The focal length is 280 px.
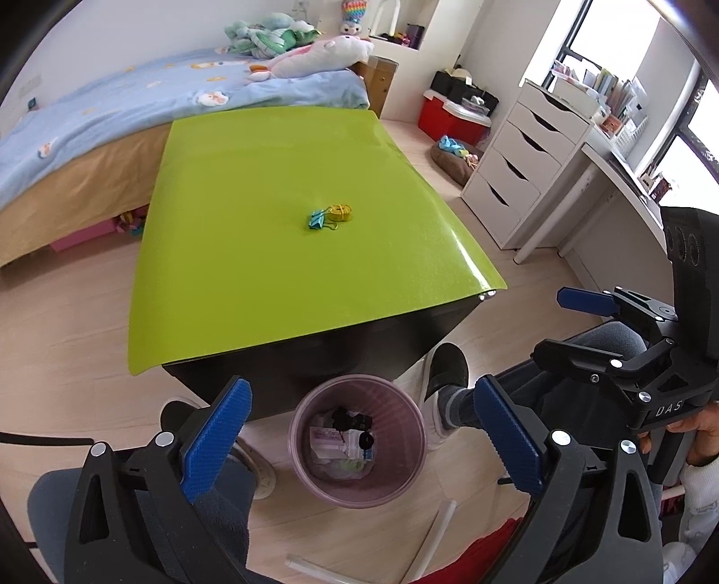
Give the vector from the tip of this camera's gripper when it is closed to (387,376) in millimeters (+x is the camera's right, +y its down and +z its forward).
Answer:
(54, 124, 457)

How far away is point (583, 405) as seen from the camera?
201 millimetres

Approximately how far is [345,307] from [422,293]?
92 millimetres

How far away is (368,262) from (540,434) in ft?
0.872

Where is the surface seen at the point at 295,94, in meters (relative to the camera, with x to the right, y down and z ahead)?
(-0.167, -0.519, 0.524)

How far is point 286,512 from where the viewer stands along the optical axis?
0.430 m

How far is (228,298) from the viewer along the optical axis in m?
0.244

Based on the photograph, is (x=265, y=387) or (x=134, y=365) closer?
(x=134, y=365)

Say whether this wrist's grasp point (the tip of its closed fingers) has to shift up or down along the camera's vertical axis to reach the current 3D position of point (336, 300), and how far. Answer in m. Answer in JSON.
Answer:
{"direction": "up", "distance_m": 0.038}

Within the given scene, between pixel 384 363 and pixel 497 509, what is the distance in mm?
545

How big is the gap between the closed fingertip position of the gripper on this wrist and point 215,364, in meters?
0.170

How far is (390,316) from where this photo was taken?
0.920 feet

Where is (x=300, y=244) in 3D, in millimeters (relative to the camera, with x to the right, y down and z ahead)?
(-70, -67, 302)

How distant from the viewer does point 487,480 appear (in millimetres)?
559

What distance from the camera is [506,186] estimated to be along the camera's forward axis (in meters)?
0.960

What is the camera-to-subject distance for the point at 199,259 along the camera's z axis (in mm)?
258

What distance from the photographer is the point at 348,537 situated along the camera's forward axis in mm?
428

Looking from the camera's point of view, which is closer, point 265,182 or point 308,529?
point 265,182

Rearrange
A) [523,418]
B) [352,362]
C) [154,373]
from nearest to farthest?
[523,418], [352,362], [154,373]

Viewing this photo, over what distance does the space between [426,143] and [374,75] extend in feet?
3.686

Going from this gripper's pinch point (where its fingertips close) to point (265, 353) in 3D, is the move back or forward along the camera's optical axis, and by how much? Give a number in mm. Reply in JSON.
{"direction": "forward", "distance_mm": 118}

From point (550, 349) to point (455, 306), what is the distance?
0.215 m

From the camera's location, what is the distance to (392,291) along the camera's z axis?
29.8 centimetres

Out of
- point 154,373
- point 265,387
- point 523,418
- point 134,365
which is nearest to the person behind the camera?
point 523,418

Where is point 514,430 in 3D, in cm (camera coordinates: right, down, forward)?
(4.8, 4.0, 7.2)

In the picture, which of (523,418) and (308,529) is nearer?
(523,418)

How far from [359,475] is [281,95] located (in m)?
0.876
